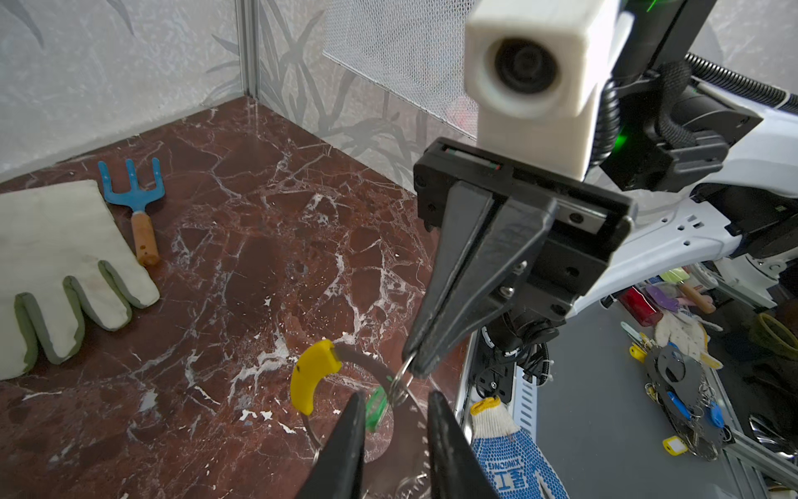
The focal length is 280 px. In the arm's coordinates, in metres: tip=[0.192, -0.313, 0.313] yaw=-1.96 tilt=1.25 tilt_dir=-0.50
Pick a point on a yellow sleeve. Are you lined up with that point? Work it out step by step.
Yellow sleeve: at (311, 376)
Spot straight below the gripper: (310, 497)
Error right in the picture ≈ -0.028 m
Error up in the picture ≈ 0.033 m
Picture right, in the arm's axes = (cos(yaw), sin(yaw)) = (cos(-1.96), sin(-1.96)) = (-0.379, -0.925)
Picture up, in the arm's axes = (-sin(yaw), cos(yaw)) = (0.925, -0.379)
Move = error right × picture right + error up × picture up = -0.028 × (-0.379, -0.925) + 0.033 × (0.925, -0.379) = (0.041, 0.013) m
New position = tip + move = (0.192, -0.313) + (0.041, 0.013) = (0.233, -0.300) m
Length of the move = √(0.041² + 0.013²) = 0.043 m
Lined up (within 0.02 m)? 0.043 ≥ 0.02, so no
